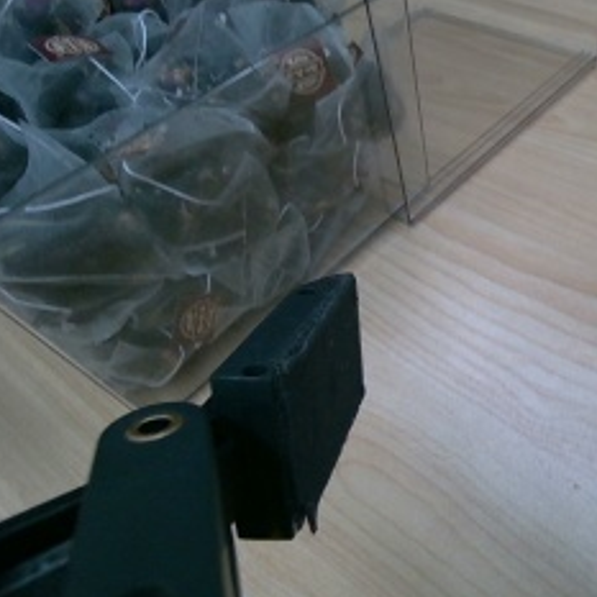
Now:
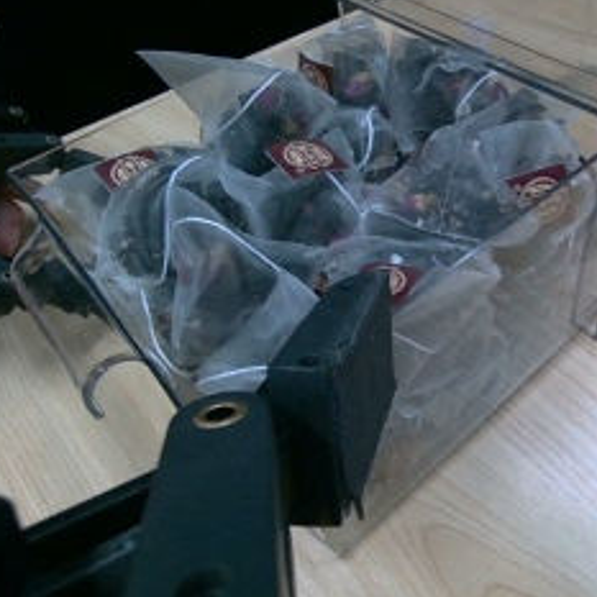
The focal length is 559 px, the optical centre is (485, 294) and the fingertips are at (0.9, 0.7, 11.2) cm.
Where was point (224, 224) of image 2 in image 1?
out of view
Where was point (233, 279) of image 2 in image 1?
out of view
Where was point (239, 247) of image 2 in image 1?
[0, 124]
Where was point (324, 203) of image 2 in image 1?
[95, 90]
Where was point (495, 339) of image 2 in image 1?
[288, 214]
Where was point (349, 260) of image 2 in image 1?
[121, 136]
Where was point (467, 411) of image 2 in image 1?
[273, 284]
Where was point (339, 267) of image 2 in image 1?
[113, 146]
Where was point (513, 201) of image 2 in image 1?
[271, 71]
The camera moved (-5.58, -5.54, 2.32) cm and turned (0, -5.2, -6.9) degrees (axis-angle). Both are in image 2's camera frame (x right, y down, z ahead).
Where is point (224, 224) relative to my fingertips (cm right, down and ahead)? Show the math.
Match in image 1: out of view, so can't triangulate
Depth ≈ 16.8 cm
Right of the camera = (x - centre x) * depth / focal length = (224 - 485) * 16.8 / 559 = -7.8 cm
Down from the camera = (y - centre y) * depth / focal length = (224 - 294) * 16.8 / 559 = -2.1 cm
From the fingertips = (right, down, depth) - fingertips = (-7.8, -2.1, 16.8) - (0.9, 0.7, 11.2) = (-8.7, -2.8, 5.6) cm
Between the fingers? no
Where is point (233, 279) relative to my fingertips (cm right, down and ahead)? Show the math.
Match in image 1: out of view, so can't triangulate
Depth ≈ 15.7 cm
Right of the camera = (x - centre x) * depth / focal length = (233 - 485) * 15.7 / 559 = -7.1 cm
Down from the camera = (y - centre y) * depth / focal length = (279 - 294) * 15.7 / 559 = -0.4 cm
From the fingertips = (right, down, depth) - fingertips = (-7.1, -0.4, 15.7) - (0.9, 0.7, 11.2) = (-8.0, -1.1, 4.5) cm
Between the fingers? no
